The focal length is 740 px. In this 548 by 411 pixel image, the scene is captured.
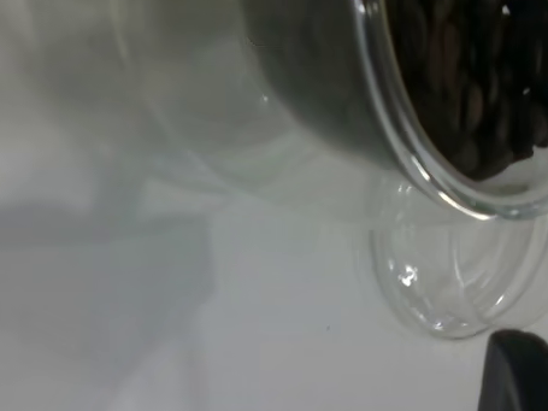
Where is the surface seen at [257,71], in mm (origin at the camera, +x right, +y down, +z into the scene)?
(-4, -35, 193)

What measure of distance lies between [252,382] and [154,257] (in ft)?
0.170

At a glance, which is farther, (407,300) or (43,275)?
(407,300)

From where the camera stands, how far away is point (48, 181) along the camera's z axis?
0.165 metres

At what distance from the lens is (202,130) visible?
188mm

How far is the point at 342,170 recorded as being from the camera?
0.222 metres

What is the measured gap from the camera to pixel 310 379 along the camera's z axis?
226 mm

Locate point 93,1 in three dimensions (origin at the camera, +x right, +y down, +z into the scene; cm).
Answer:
(-4.0, -4.6, 16.7)

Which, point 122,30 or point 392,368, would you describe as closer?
point 122,30

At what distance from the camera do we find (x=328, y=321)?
0.227 m

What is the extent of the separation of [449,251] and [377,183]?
0.154 ft

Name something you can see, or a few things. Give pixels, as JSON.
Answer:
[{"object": "beans", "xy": [467, 63]}]

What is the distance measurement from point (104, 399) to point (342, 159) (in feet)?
0.312

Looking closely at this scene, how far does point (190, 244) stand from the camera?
192 millimetres

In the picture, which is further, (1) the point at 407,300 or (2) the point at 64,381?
(1) the point at 407,300

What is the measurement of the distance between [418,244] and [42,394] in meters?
0.132

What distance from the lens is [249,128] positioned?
7.71 inches

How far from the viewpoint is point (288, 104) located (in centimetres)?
19.7
